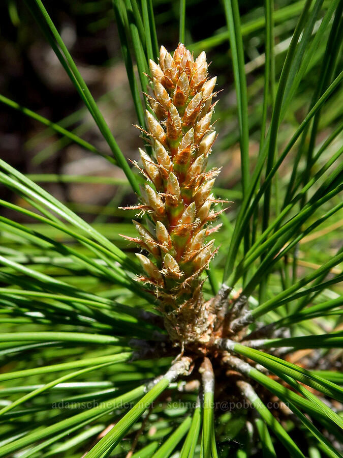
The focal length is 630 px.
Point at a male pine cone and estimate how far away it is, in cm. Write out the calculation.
Pixel: (179, 192)
Opposite edges: (179, 43), (181, 344)
Size in the image = √((181 - 179)² + (344 - 43)²) = 301 px
True size ≈ 5.7 cm
Distance = focal length × true size / size in the image = 630 × 5.7 / 301 = 11.9 cm
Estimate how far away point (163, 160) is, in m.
0.116
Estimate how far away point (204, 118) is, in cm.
11.7
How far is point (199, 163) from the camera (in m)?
0.116
